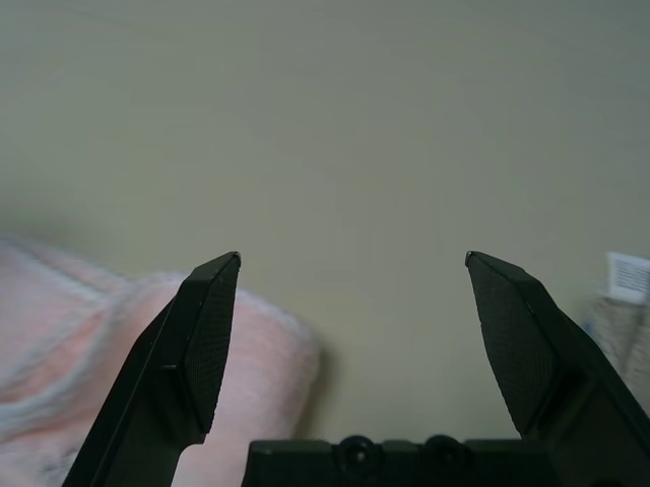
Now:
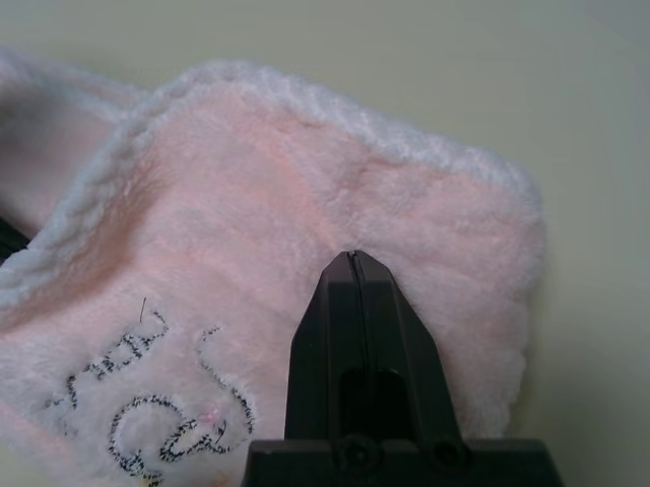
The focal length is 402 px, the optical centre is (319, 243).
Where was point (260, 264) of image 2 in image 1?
hidden
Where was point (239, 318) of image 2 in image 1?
hidden
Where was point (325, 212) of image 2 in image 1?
hidden
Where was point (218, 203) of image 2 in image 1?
hidden
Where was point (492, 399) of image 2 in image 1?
hidden
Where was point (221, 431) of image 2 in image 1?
out of view
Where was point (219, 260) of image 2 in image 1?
hidden
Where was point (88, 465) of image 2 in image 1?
out of view
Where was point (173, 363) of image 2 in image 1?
hidden
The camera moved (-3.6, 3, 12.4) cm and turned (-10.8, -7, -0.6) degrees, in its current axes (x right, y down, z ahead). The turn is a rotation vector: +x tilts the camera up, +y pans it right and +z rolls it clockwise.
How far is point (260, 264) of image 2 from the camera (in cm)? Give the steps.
In image 1: hidden, so can't triangulate
Depth by eye ≈ 17.1 cm
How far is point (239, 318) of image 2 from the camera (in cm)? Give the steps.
In image 1: hidden, so can't triangulate
Depth by eye ≈ 16.5 cm
